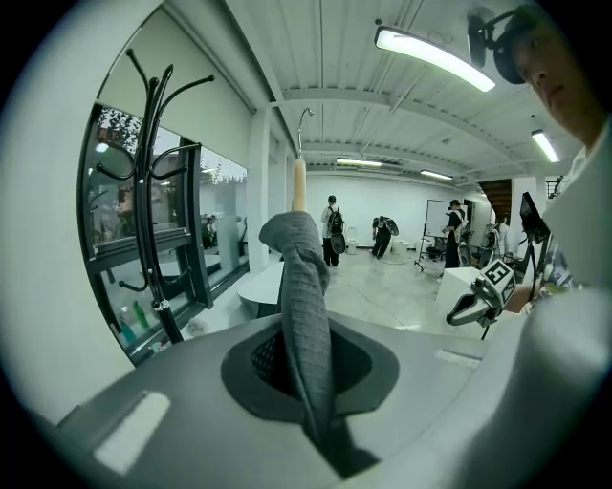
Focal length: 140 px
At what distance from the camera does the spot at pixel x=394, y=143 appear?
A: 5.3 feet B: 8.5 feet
B
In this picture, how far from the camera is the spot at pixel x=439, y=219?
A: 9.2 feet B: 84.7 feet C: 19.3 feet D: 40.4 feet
A
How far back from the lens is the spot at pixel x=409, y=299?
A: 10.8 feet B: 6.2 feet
B
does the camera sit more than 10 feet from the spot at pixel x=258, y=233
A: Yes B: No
B
